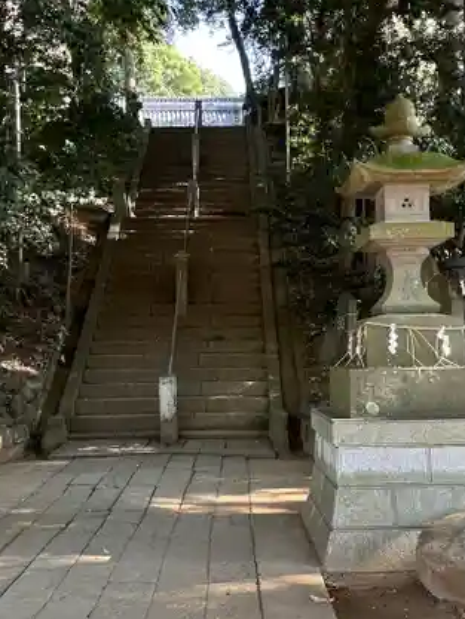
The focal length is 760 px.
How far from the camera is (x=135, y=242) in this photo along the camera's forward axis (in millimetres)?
14892

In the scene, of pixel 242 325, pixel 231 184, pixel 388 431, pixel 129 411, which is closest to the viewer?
pixel 388 431

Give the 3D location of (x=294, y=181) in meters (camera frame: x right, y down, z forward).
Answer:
(1.18, -2.41, 14.62)

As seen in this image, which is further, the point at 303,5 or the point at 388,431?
the point at 303,5

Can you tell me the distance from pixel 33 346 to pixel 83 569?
7127 millimetres

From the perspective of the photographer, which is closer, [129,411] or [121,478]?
[121,478]

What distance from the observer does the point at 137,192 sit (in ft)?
57.9

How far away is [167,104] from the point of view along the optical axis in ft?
93.2

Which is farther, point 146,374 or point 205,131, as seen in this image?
point 205,131

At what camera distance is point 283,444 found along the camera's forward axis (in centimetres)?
860

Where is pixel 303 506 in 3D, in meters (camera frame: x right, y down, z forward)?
(0.51, 1.41, 5.35)

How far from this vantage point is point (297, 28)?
1194 centimetres

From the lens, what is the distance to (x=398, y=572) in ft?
13.1

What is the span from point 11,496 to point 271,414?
12.1 feet

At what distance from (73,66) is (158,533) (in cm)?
620

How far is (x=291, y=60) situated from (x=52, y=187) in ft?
15.8

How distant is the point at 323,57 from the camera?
1202cm

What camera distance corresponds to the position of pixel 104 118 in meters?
10.4

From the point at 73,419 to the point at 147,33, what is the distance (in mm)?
5231

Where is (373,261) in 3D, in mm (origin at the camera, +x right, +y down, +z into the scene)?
(1986, -659, 10784)

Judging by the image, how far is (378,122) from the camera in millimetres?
9805

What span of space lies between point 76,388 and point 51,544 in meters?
5.40

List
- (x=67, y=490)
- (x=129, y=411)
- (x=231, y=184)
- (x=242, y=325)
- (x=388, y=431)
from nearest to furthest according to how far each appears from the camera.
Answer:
1. (x=388, y=431)
2. (x=67, y=490)
3. (x=129, y=411)
4. (x=242, y=325)
5. (x=231, y=184)
